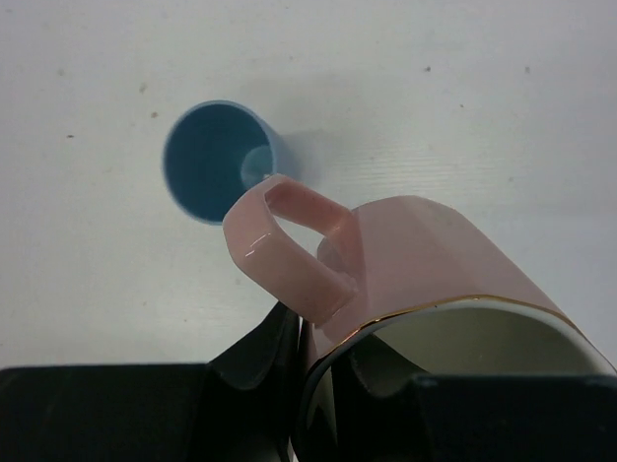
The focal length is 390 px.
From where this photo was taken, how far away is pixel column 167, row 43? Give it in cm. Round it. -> roughly 35 centimeters
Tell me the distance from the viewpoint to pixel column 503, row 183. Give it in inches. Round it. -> roughly 12 inches
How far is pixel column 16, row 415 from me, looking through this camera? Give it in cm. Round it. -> roughly 3 centimeters
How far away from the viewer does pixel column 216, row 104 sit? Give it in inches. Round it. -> roughly 10 inches
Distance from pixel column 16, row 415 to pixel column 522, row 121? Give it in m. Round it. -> roughly 0.35 meters
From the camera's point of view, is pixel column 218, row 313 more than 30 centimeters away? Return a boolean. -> true
